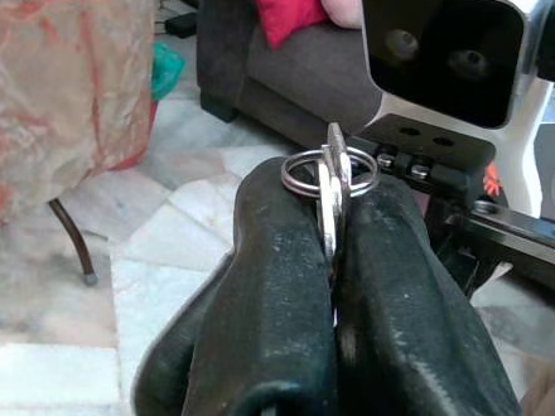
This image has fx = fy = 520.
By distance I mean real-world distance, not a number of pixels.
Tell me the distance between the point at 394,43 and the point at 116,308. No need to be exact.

102 cm

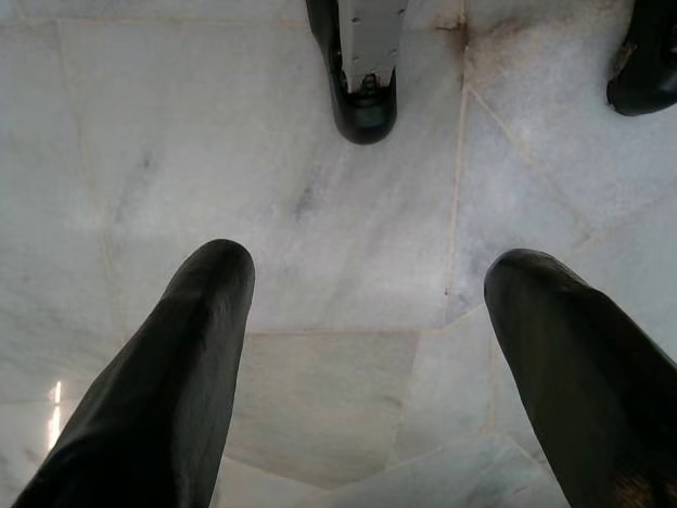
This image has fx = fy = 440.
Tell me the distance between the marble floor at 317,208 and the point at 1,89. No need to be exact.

38 cm

